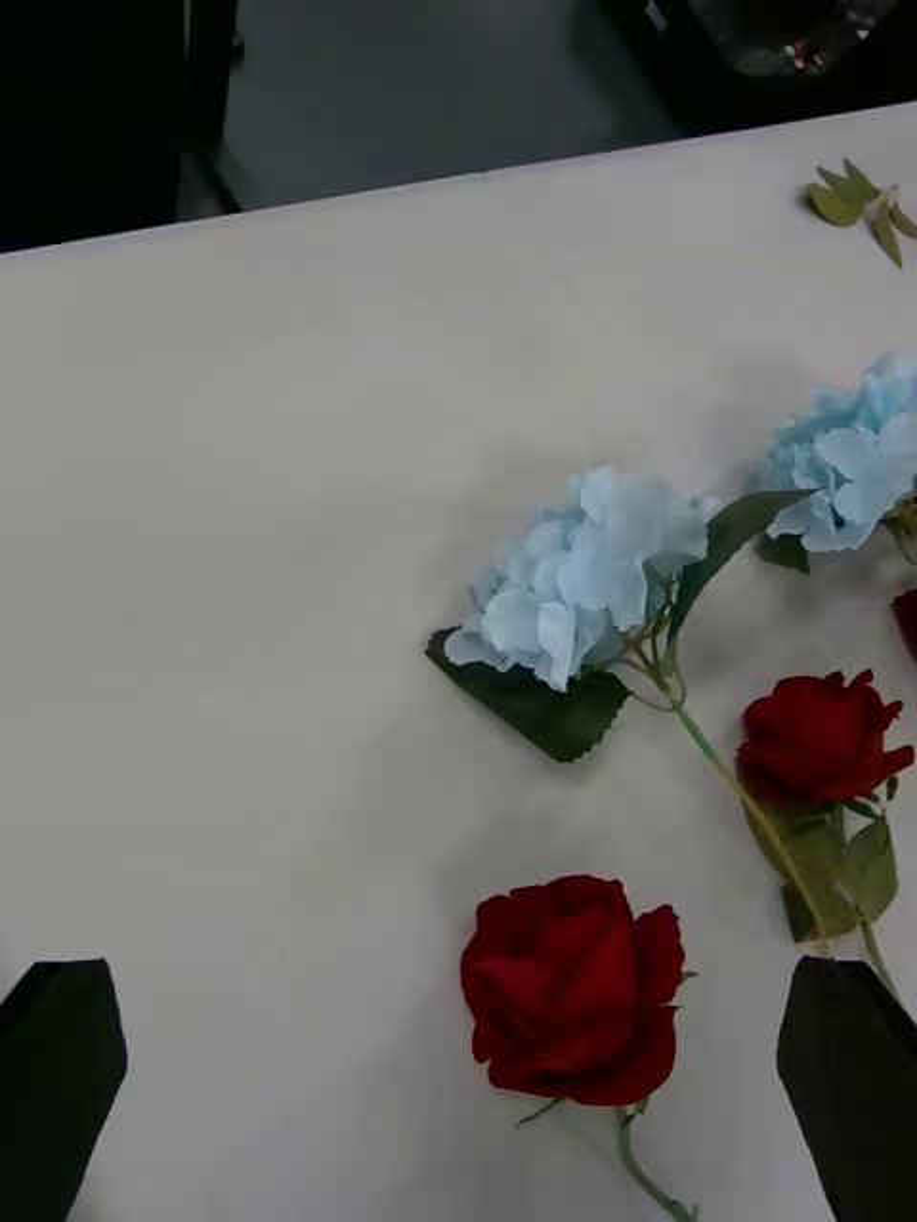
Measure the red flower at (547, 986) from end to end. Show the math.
Actual span ~ 8.3 cm
Edge pixels: (461, 978), (674, 1000)
Span in the image = sqrt((674 - 461)**2 + (1000 - 978)**2) = 214 px
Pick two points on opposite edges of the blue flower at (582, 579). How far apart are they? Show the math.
Actual span ~ 11.1 cm
Edge pixels: (500, 670), (668, 486)
Span in the image = sqrt((668 - 500)**2 + (670 - 486)**2) = 249 px
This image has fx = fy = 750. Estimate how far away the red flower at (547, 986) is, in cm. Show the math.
Distance = focal length * actual span / span in the image = 750 * 8.3 / 214 = 29.1 cm
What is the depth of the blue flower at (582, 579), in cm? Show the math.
Distance = focal length * actual span / span in the image = 750 * 11.1 / 249 = 33.4 cm
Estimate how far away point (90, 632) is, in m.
0.307
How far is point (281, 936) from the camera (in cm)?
29.5
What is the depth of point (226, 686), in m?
0.320
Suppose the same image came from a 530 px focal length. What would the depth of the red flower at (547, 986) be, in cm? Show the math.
Distance = focal length * actual span / span in the image = 530 * 8.3 / 214 = 20.6 cm
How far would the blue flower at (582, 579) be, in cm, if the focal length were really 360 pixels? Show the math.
Distance = focal length * actual span / span in the image = 360 * 11.1 / 249 = 16.0 cm
